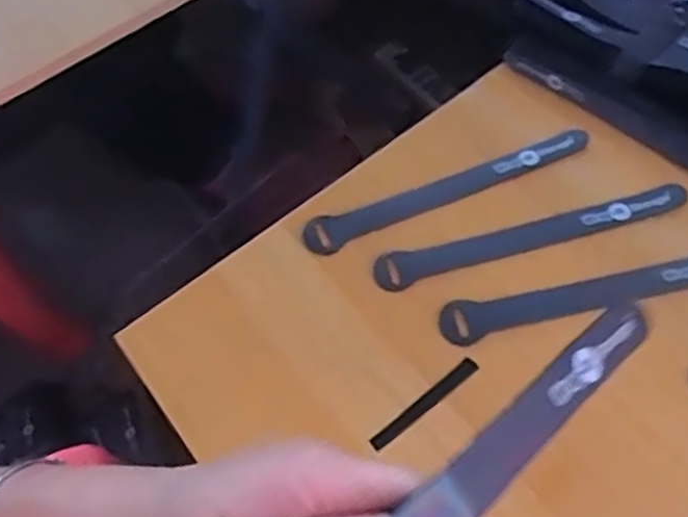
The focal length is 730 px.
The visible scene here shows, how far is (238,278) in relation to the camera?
46.9 cm

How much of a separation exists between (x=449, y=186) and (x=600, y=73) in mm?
137

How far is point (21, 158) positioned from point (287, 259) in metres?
0.476

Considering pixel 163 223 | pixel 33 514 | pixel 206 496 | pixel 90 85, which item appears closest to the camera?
pixel 206 496

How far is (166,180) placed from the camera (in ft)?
4.830

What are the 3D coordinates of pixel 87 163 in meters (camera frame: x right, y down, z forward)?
(-0.456, -0.171, 1.332)

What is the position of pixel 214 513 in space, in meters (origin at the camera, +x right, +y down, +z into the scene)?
(-0.041, 0.080, 0.242)

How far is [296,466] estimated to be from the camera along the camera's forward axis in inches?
9.60

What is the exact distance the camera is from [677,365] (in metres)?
0.393

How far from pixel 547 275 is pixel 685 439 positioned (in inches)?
4.59

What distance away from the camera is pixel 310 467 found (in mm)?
243

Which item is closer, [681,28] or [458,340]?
[458,340]

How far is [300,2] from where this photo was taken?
1217 mm

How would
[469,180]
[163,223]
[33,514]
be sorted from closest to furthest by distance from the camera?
[33,514], [469,180], [163,223]

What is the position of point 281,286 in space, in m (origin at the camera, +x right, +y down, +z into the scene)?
(-0.038, 0.017, 0.459)

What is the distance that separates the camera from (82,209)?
4.736 feet

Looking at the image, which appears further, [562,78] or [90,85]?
[90,85]

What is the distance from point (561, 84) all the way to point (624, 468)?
268mm

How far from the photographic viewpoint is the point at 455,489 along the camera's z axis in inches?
9.13

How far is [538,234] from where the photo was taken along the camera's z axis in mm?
452

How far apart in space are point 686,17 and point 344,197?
27.3cm

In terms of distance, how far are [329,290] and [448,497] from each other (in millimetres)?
232

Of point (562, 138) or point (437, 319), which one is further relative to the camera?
point (562, 138)
